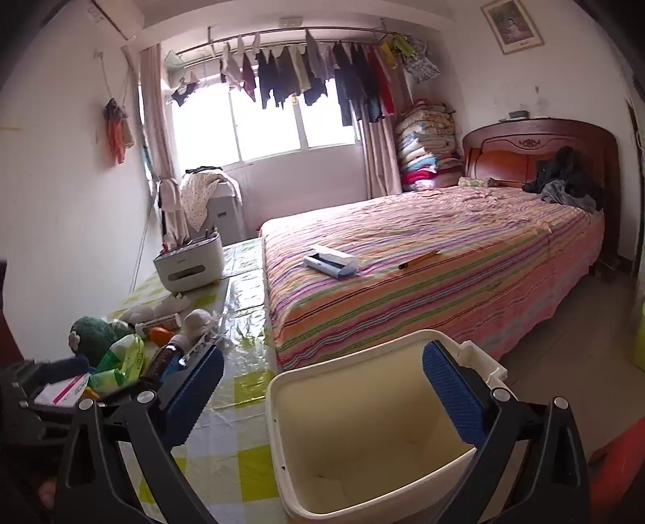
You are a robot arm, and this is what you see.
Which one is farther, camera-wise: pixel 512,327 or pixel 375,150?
pixel 375,150
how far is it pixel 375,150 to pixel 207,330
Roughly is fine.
2944mm
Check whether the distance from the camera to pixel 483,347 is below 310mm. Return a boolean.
false
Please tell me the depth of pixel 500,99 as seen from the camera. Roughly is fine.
1377mm
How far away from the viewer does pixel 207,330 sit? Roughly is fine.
349mm
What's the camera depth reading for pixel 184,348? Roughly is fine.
322mm
